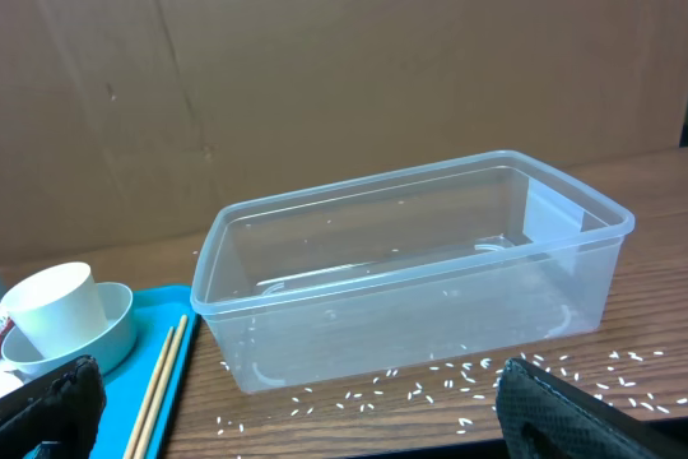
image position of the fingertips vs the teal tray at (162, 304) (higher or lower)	lower
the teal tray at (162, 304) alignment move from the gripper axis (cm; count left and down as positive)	+16.0, +20.9
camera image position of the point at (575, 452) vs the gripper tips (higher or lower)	lower
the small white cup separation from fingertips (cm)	33.5
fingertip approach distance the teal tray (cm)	32.7
